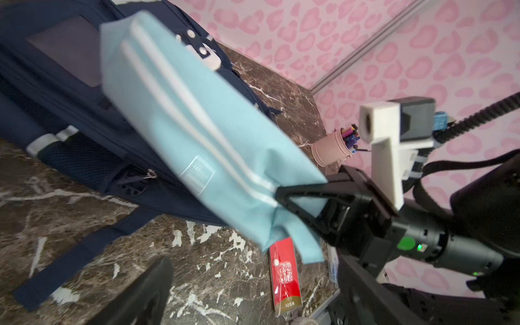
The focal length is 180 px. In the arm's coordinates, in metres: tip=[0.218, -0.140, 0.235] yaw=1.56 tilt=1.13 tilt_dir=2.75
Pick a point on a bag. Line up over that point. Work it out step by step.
Bag: at (53, 99)
Where the gripper would land: (145, 275)
Gap right in the picture ≈ -0.151 m
Gap up in the picture ≈ 0.159 m
Picture right, in the arm's axes = (cos(yaw), sin(yaw)) = (cos(1.56), sin(1.56)) = (0.011, 1.000)
Picture up, in the arm's axes = (-sin(yaw), cos(yaw)) = (-1.000, 0.011)
Move = gap right × picture right + gap up × picture up = -0.151 × (0.011, 1.000) + 0.159 × (-1.000, 0.011) = (-0.161, -0.149) m
New position = tip + move = (0.218, -0.140) + (-0.161, -0.149) = (0.057, -0.289) m
Length of the move = √((-0.161)² + (-0.149)²) = 0.219 m
Lined up before moving (within 0.02 m)? 0.219 ≥ 0.02, so no
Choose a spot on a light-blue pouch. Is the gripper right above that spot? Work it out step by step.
Light-blue pouch: at (228, 152)
Where the gripper would land: (145, 275)
Gap right in the picture ≈ 0.003 m
Gap up in the picture ≈ 0.086 m
Picture right, in the arm's axes = (cos(yaw), sin(yaw)) = (cos(1.56), sin(1.56)) = (0.011, 1.000)
Picture up, in the arm's axes = (-sin(yaw), cos(yaw)) = (-1.000, 0.011)
Move = gap right × picture right + gap up × picture up = 0.003 × (0.011, 1.000) + 0.086 × (-1.000, 0.011) = (-0.086, 0.004) m
New position = tip + move = (0.218, -0.140) + (-0.086, 0.004) = (0.132, -0.136) m
Length of the move = √((-0.086)² + 0.004²) = 0.086 m
Lined up (within 0.02 m)? 0.086 ≥ 0.02, so no
